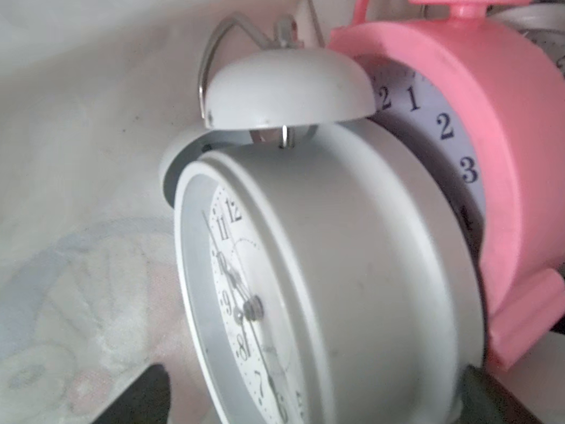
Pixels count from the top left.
<question>What is the remaining forward travel for the fingers to reach the pink alarm clock at (521, 144)? Round it.</question>
<answer>That'd be 0.02 m.</answer>
<question>How far off is the white twin-bell alarm clock at (327, 271) from the hand's fingertips? Round it.</question>
<answer>About 0.03 m straight-line.</answer>
<question>In the hand cam, gripper up or down to aim squarely at the pink alarm clock at (521, 144)?</question>
<answer>Move the hand up.</answer>
<question>What's the lateral misalignment of the pink alarm clock at (521, 144) relative to the jaws? Round it.</question>
<answer>Roughly 0.05 m right for the pink alarm clock at (521, 144).</answer>
